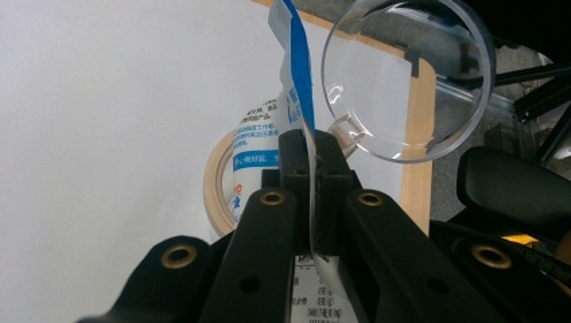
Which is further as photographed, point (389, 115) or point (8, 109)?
point (389, 115)

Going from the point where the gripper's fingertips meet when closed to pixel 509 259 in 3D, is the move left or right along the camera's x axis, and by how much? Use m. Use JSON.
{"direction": "right", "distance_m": 0.037}

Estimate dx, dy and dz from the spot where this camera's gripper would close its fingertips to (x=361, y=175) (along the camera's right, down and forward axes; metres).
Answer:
(0.063, 0.011, 0.170)

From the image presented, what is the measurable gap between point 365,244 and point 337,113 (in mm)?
108

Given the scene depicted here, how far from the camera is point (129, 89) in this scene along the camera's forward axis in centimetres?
26.5

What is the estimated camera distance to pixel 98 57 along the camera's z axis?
0.889 feet

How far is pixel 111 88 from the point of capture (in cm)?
26.2

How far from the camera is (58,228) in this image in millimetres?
212

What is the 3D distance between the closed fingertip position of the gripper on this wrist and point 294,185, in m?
0.026

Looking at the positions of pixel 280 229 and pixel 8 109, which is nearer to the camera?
pixel 280 229

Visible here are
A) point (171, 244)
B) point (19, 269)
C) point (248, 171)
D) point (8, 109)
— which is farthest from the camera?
point (8, 109)

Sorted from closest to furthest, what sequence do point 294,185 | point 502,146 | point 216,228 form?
1. point 294,185
2. point 216,228
3. point 502,146

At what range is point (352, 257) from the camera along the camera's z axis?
7.6cm

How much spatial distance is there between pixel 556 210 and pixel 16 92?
56.5 centimetres

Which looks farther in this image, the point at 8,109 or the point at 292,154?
the point at 8,109

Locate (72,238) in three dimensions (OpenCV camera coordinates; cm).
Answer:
(-15.5, 5.6, 21.1)

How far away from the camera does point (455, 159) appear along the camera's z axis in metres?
1.095

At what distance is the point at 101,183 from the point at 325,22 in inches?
11.88

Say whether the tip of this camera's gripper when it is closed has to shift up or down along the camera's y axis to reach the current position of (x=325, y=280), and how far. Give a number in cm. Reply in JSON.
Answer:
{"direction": "down", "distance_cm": 3.4}

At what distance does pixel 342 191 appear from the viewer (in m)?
0.086

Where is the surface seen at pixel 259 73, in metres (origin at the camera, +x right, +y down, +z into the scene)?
(-0.027, -0.091, 0.302)

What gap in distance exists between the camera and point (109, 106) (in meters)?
0.255

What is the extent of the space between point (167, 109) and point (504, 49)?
1.652m

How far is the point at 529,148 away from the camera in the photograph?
3.933ft

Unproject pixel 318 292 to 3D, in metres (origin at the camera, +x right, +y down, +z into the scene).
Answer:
(0.010, 0.041, 0.091)

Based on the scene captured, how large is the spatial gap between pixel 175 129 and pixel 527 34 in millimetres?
1382

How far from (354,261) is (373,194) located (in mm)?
19
